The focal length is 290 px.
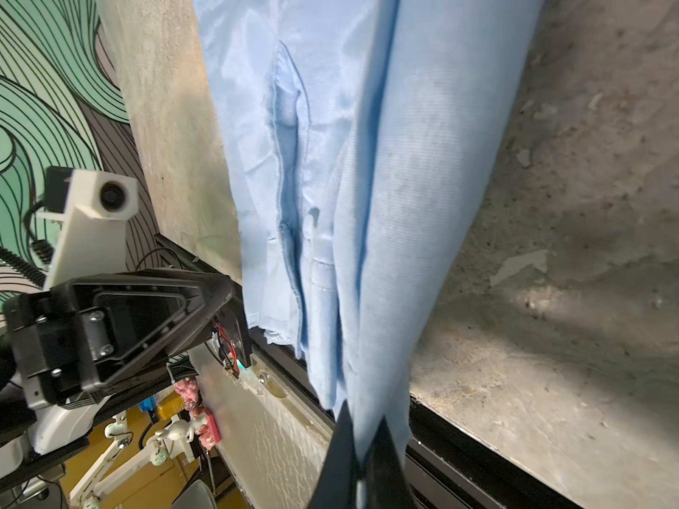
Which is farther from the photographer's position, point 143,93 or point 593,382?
point 143,93

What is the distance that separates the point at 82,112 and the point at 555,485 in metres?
0.73

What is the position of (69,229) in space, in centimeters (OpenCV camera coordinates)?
(-17.8, -1.6, 20.4)

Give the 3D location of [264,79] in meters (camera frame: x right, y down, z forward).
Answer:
(-0.038, -0.086, 0.152)

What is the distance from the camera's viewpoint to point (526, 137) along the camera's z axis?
85 millimetres

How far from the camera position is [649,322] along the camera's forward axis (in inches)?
2.90

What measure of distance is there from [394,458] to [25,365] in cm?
22.2

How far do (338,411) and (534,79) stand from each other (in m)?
0.17

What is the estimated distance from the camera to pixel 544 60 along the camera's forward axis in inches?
3.00

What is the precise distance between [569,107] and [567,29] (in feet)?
0.06

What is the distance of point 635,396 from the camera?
81 millimetres

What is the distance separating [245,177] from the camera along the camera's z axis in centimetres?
19.3

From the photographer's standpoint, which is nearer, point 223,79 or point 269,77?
point 269,77

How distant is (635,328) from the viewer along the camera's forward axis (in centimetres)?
7.6

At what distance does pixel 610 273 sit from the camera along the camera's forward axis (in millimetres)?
78

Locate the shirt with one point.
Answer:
(403, 176)

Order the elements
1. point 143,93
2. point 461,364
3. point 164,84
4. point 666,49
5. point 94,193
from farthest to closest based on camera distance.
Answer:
point 143,93, point 164,84, point 94,193, point 461,364, point 666,49

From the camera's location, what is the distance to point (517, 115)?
85mm
